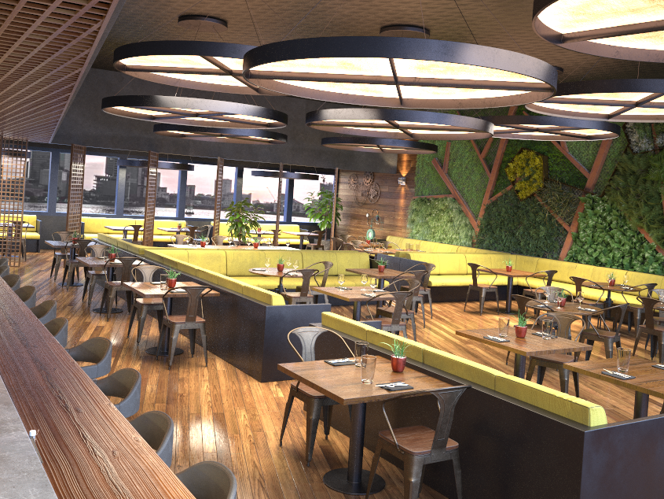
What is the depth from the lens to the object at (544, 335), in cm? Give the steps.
Edge pixels: (532, 335), (556, 334)
Actual size across the line of sight ≈ 22.8 cm
Size in the image = √((556 - 532)² + (335 - 334)²) = 24 px
Focal length ≈ 700 px
Distance from the camera = focal length · actual size / size in the image = 700 · 22.8 / 24 = 665.0 cm
